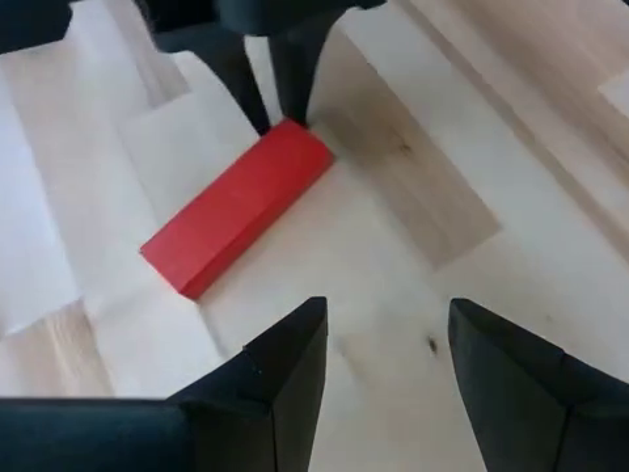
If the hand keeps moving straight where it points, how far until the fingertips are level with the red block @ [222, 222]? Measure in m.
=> 0.074 metres
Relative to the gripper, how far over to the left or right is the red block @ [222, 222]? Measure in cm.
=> 6.4 centimetres left
